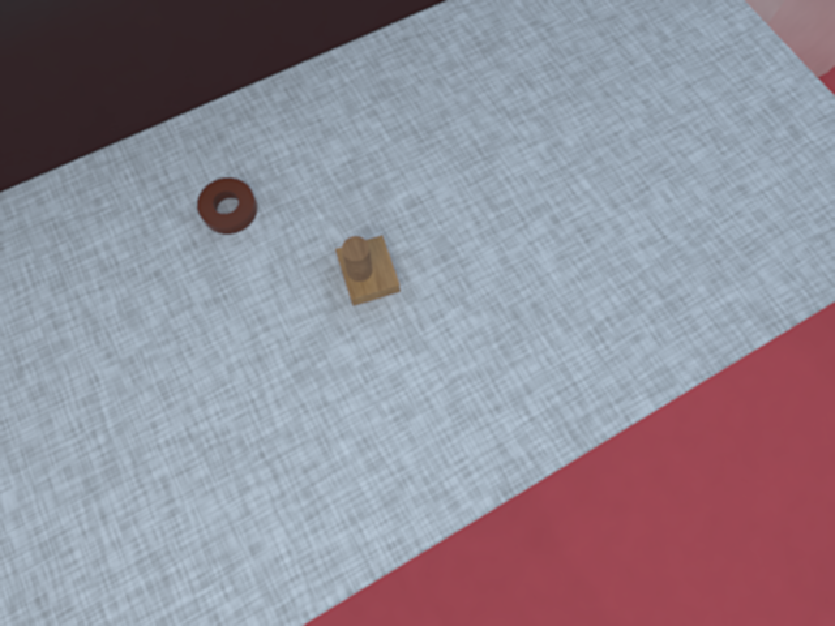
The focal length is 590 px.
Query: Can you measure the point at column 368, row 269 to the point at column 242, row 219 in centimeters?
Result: Approximately 18.1 centimeters.
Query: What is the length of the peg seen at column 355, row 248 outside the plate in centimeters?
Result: Approximately 6.1 centimeters.
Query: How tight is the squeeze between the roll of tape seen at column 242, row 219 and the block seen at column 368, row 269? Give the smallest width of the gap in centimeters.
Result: Approximately 11.9 centimeters.
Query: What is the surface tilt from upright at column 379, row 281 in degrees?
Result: Approximately 89°.
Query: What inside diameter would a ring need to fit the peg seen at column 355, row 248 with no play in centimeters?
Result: Approximately 3.0 centimeters.
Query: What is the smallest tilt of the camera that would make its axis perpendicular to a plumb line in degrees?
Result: Approximately 71°.
